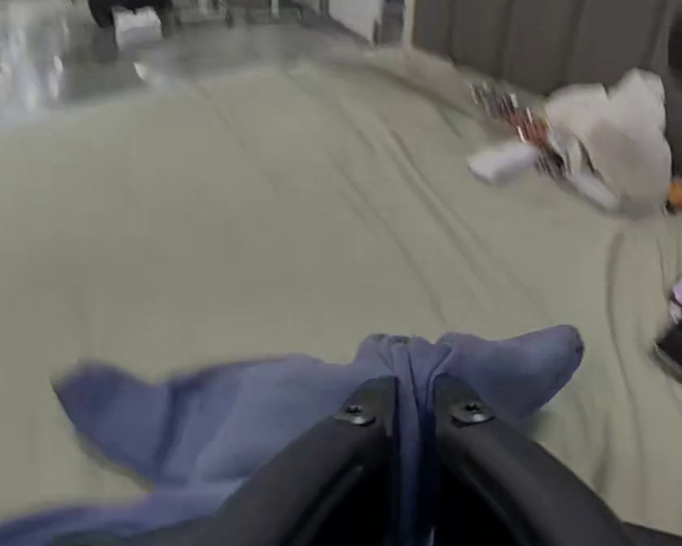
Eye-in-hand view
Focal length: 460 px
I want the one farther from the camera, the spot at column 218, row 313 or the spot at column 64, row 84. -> spot at column 64, row 84
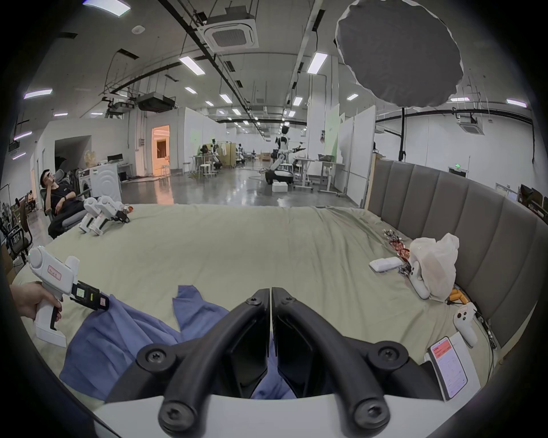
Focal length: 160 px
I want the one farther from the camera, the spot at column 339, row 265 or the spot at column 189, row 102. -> spot at column 189, row 102
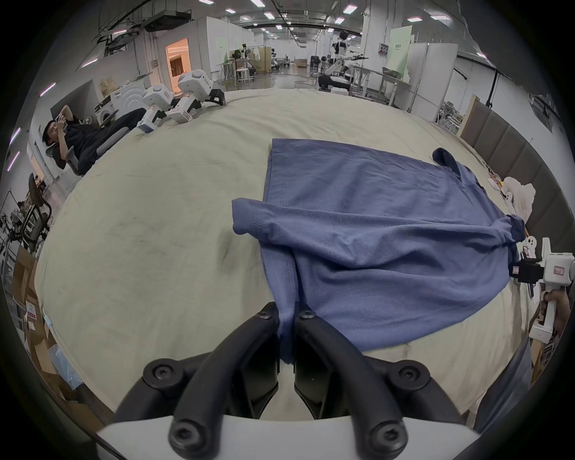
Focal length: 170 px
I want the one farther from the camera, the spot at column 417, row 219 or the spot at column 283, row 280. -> spot at column 417, row 219
